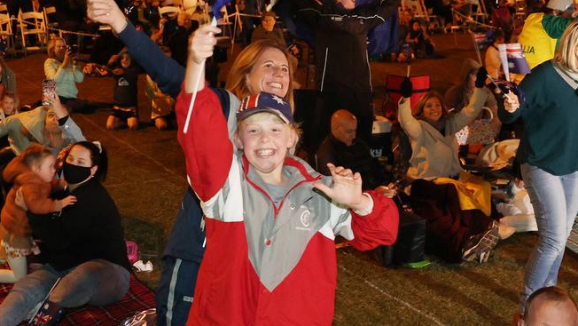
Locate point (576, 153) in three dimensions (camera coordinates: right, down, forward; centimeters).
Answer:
(175, -6, 533)

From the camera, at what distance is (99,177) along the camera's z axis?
19.7 ft

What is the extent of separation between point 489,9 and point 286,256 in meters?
20.4

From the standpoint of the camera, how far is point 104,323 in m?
5.91

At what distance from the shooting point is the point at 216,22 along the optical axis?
303cm

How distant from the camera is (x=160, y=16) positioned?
15131 mm

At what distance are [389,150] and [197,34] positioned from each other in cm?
698

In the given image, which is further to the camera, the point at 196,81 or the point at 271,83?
the point at 271,83

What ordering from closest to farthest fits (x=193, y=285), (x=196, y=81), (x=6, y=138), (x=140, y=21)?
(x=196, y=81) < (x=193, y=285) < (x=6, y=138) < (x=140, y=21)

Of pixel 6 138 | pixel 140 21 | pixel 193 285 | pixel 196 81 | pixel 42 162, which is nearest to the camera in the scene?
pixel 196 81

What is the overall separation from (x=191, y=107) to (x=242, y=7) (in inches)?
697

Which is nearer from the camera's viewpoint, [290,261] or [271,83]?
[290,261]

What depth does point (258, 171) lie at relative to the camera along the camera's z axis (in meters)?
3.14

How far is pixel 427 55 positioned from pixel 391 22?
30.7ft

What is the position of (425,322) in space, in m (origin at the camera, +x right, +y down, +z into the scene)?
(0.94, 1.10, 5.95)

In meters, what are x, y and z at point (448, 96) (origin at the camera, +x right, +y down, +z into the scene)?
(1.70, -0.71, 9.31)

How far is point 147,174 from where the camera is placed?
9.59m

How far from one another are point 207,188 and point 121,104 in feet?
29.9

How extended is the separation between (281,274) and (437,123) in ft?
18.8

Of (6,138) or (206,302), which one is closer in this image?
(206,302)

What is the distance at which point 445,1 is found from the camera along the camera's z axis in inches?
888

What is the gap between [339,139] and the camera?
24.3 feet

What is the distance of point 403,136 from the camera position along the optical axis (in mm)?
8230
